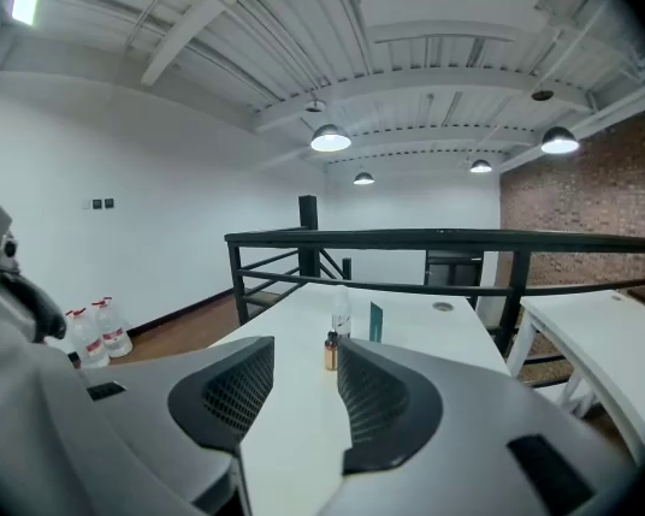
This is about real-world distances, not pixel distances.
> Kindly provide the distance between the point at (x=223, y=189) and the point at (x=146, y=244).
1.29 m.
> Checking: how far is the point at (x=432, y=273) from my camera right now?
5.56 m.
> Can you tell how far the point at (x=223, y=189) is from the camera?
2.28 m.
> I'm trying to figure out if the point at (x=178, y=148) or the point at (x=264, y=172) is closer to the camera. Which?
The point at (x=178, y=148).
